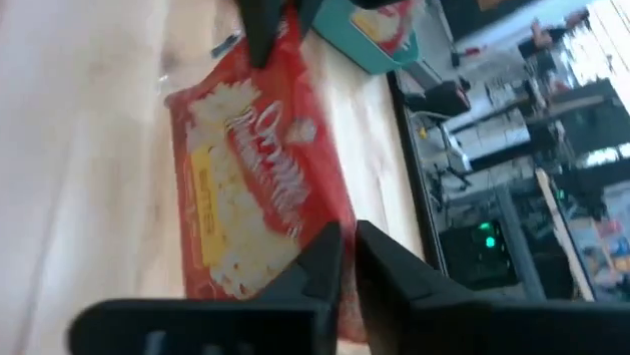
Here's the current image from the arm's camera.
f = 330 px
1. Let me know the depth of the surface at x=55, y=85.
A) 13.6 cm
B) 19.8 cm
B
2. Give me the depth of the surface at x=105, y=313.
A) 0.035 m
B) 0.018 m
A
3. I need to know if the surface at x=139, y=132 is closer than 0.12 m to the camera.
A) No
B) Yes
A
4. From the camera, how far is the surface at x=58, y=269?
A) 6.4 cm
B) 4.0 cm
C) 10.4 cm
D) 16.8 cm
D
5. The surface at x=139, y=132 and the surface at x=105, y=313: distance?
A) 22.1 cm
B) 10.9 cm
A
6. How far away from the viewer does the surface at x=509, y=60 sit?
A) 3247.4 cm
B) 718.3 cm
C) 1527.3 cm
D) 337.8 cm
D
